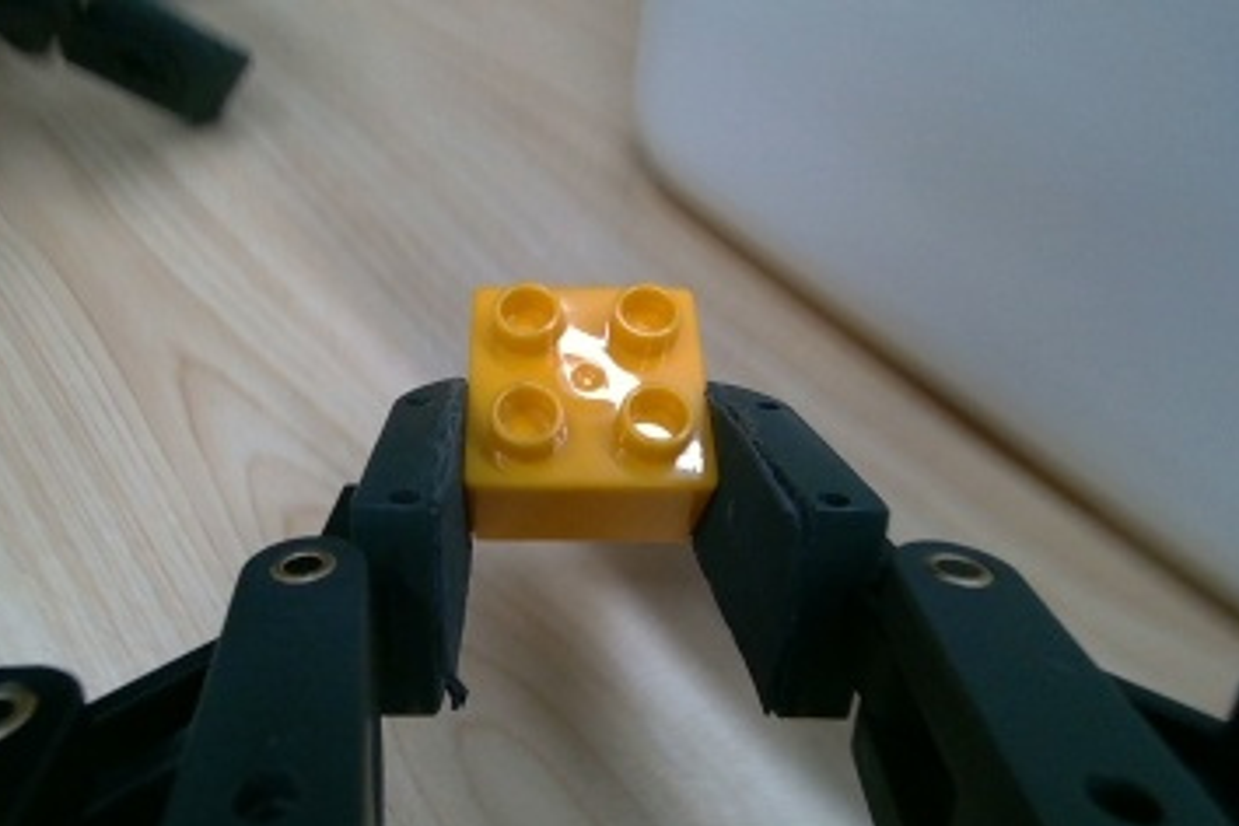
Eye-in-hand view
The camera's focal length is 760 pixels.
Before the grasp: does the yellow-orange brick fit within a 6 cm grip aperture? Answer yes or no. -> yes
Please tell me the depth of the yellow-orange brick as seen from the camera. -> 9.4 cm
